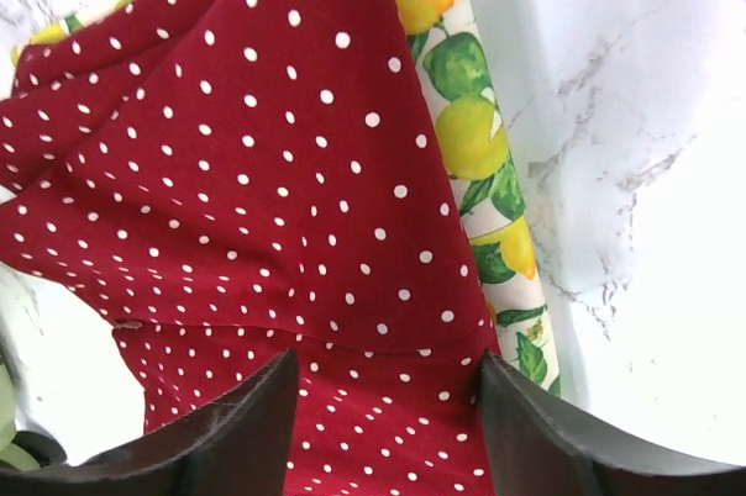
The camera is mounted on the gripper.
Does the distance from the fingertips to the polka-dot cloth at column 224, row 169, in a straight line, come to at most 0.11 meters?
Yes
If the robot picked up the polka-dot cloth at column 224, row 169, which horizontal direction would it need to carry it to reach the lemon-print cloth at column 440, row 27?
right
Is a 0.02 meters forward movement of the gripper going to undershoot the lemon-print cloth at column 440, row 27 with the fingertips?
Yes
Please state whether the lemon-print cloth at column 440, row 27 is down or up from the polka-dot cloth at column 224, row 169 in the image frame.
up
